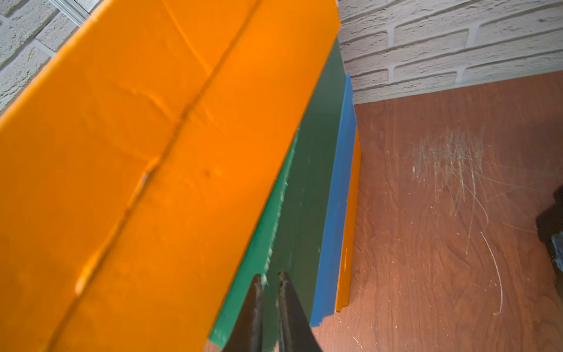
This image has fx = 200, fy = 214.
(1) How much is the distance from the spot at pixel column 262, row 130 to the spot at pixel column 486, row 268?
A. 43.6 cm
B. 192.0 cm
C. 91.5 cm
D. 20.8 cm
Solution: A
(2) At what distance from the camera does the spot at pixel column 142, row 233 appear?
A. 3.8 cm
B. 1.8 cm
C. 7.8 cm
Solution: C
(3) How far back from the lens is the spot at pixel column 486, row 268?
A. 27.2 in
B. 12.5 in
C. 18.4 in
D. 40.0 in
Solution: B
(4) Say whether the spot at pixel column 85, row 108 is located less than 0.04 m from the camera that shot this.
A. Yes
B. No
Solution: B
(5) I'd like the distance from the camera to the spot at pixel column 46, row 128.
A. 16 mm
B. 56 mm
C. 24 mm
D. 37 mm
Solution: B
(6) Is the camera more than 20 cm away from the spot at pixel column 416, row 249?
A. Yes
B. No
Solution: A
